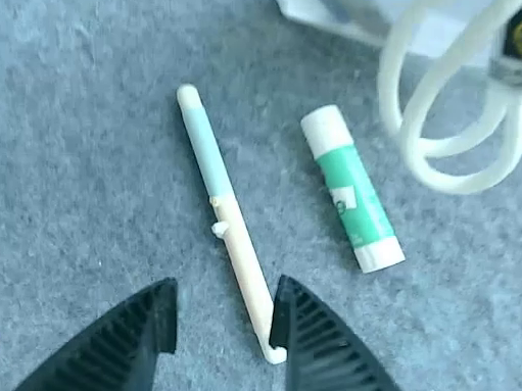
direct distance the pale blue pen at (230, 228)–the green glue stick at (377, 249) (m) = 0.07
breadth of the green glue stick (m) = 0.02
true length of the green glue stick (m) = 0.08
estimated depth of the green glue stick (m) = 0.21
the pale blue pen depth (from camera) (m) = 0.22
